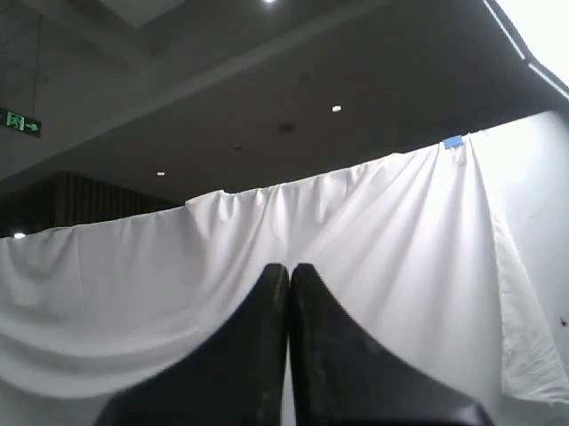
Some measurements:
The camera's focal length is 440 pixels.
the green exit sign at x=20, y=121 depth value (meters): 3.176
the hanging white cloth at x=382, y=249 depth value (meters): 1.289
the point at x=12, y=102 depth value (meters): 3.612
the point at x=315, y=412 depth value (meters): 0.052
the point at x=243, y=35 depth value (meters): 3.049
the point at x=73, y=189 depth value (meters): 4.280
